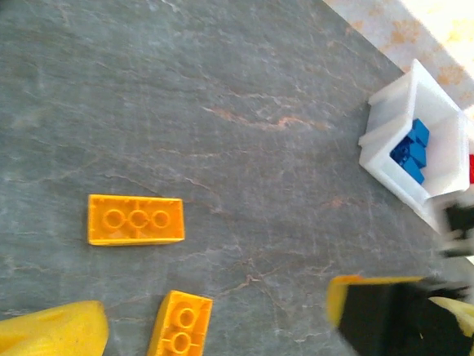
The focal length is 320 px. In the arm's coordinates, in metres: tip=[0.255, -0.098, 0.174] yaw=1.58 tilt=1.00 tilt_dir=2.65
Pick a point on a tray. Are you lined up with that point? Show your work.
Tray: pixel (383, 139)
Spot straight below the gripper: (122, 321)
Error right in the picture ≈ 0.265 m
Error up in the picture ≈ 0.207 m
Picture right, in the arm's axes = (cos(yaw), sin(yaw)) = (cos(1.58), sin(1.58)) = (-0.009, 1.000)
Picture up, in the arm's axes = (-sin(yaw), cos(yaw)) = (-1.000, -0.009)
Move = error right * picture right + error up * picture up = 0.265 * (-0.009, 1.000) + 0.207 * (-1.000, -0.009) = (-0.209, 0.263) m
Target = tip + move = (0.255, -0.098) + (-0.209, 0.263) = (0.046, 0.165) m
Length of the move = sqrt((-0.209)^2 + 0.263^2) = 0.336 m
Lined up (within 0.02 m)? 0.336 >= 0.02, so no
